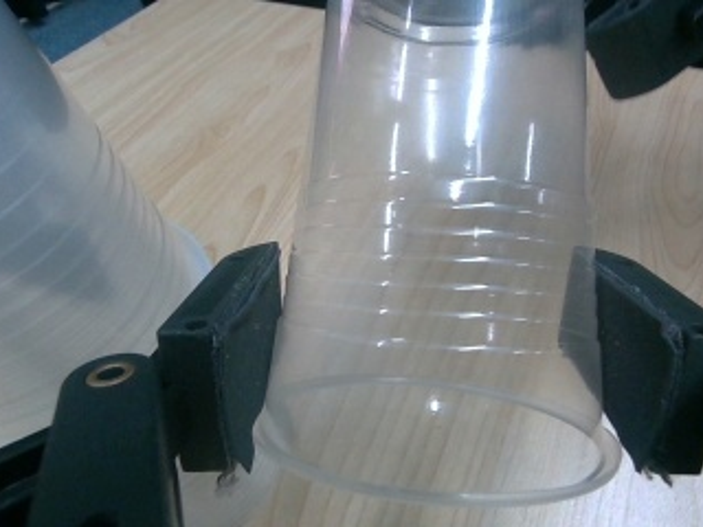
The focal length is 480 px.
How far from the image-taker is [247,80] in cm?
36.4

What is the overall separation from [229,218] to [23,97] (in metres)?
0.196

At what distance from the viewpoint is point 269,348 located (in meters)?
0.091

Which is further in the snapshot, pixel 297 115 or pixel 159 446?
pixel 297 115

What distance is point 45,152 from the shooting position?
7.8 cm

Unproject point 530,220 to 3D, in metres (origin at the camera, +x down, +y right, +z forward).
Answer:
(-0.007, 0.029, 0.074)

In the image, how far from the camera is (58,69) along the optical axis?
40.0cm

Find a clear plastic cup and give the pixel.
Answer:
(442, 273)

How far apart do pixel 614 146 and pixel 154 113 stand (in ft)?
1.010

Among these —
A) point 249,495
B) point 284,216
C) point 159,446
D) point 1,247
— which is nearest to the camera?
point 159,446

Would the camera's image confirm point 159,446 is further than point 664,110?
No

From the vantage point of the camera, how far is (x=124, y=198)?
9.6cm

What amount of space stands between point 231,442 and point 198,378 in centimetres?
1.1

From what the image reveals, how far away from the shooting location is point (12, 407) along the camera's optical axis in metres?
0.091

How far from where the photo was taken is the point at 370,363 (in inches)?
3.00

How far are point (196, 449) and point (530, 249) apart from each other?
0.060m

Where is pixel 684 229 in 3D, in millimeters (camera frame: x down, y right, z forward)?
(-18, 171, 233)

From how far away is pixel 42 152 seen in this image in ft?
0.254
